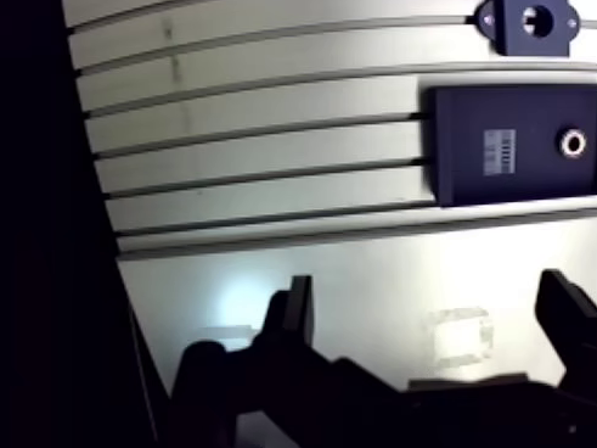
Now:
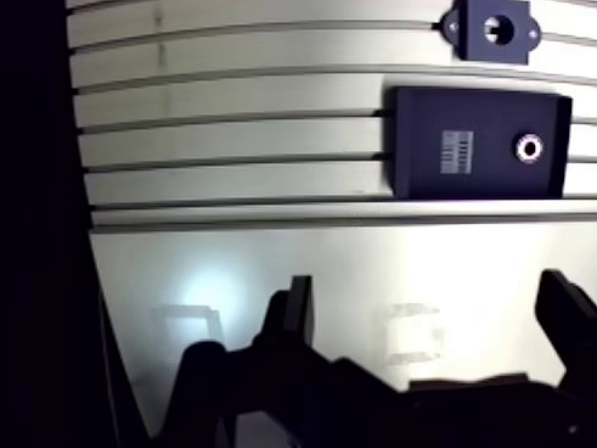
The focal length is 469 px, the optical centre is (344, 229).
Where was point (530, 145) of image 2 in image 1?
[574, 140]
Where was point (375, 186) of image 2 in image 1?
[416, 193]
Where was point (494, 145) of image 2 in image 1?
[537, 142]
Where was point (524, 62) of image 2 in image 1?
[565, 54]
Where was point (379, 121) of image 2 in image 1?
[417, 124]
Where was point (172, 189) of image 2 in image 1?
[200, 210]
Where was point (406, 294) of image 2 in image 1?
[452, 299]
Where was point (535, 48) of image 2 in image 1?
[575, 37]
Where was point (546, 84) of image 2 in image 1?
[588, 75]
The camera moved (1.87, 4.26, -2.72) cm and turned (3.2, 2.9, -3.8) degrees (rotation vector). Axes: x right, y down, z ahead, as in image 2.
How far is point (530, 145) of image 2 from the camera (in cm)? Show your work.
Match in image 1: (574, 140)
Lens distortion: too large to triangulate
Depth by eye ≈ 51.7 cm
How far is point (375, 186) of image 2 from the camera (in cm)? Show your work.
Match in image 1: (416, 193)
Lens distortion: small
Corrected for the turn = (416, 193) rotated by (-3.2, -2.9, 3.8) degrees = (393, 223)
Shift in y = 223 − 186 = 37 px
Pixels from centre = 223 − 229 = -6 px
Depth = (focal length × move down − pixels from centre × move ahead) / shift = (469 × 4.26 − (-6) × (-2.72)) / 37 = (1997.94 − 16.32) / 37 = 1981.62 / 37 = 53.6 cm
